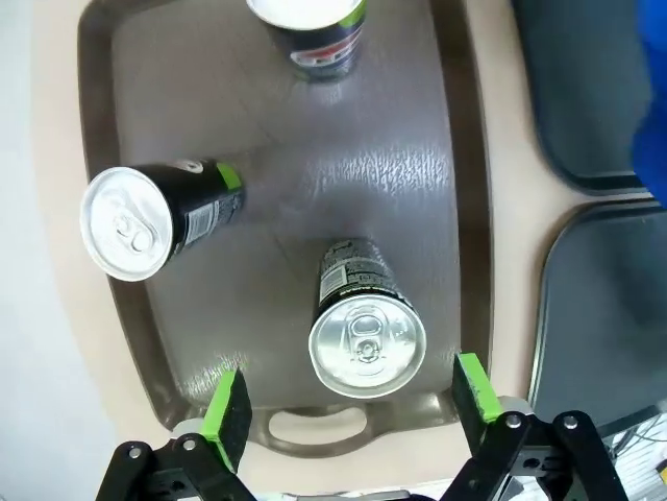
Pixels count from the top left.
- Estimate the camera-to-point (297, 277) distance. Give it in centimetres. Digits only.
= 28.0
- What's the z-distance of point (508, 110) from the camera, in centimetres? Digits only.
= 24.4
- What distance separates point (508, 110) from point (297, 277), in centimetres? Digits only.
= 20.1
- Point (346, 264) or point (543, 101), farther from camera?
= point (543, 101)
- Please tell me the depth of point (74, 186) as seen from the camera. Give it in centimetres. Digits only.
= 26.9
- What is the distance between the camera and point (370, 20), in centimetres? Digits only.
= 23.0
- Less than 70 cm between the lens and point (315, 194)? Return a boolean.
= true
